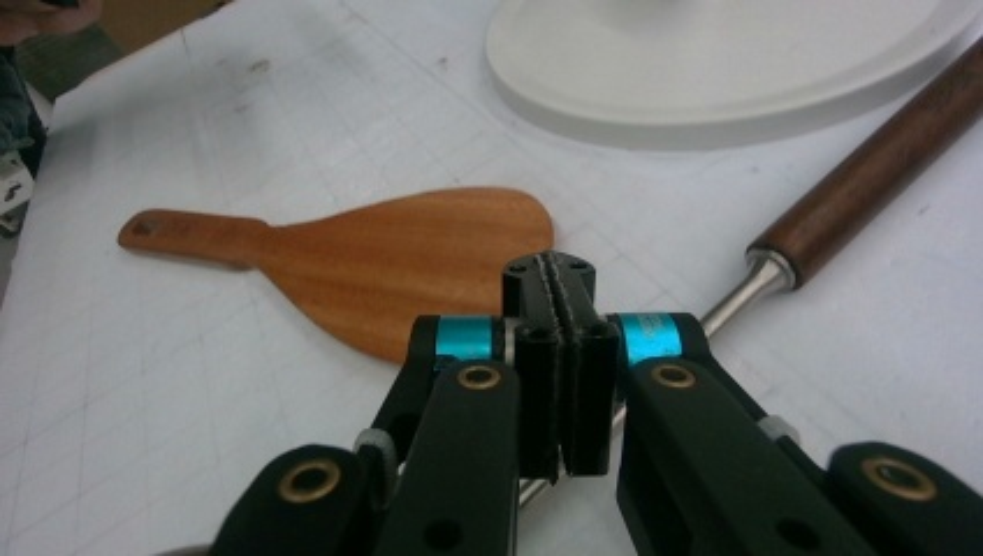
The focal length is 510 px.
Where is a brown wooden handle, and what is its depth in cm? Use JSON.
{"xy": [817, 225], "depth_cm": 13.0}
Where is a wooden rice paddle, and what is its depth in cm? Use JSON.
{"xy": [399, 260], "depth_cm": 17.9}
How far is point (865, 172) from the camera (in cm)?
13.5
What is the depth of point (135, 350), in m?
0.201
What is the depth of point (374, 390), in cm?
15.6
